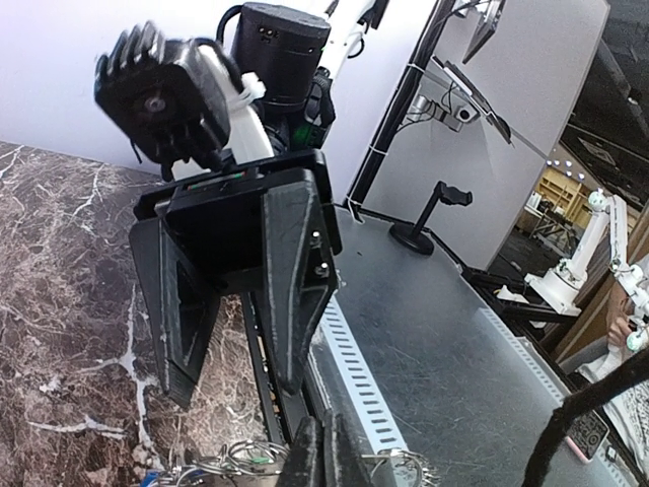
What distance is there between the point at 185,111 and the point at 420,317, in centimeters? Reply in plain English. Going straight from the point at 185,111 to the point at 420,317 covers 46.0cm.
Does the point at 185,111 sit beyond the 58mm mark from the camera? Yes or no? yes
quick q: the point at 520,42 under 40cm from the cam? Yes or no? no
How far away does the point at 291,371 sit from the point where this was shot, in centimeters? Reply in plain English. Seen from the camera, the point at 291,371 lies at a depth of 11.6cm.
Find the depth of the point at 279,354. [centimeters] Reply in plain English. The z-distance from the camera to the point at 279,354 is 11.7cm.
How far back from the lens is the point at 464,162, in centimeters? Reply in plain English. The range from the camera to the point at 464,162 is 105.4cm.
